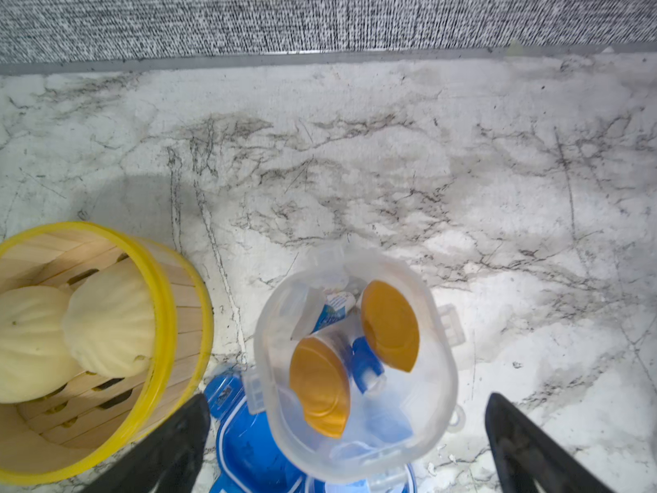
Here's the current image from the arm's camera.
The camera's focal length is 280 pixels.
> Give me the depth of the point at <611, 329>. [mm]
About 214 millimeters
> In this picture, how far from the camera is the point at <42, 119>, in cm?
About 29.0 centimeters
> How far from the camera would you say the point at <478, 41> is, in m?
About 0.271 meters
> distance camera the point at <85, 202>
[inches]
About 10.8 inches
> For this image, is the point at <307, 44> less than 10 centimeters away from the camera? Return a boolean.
False
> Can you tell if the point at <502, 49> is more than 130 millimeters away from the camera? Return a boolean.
True
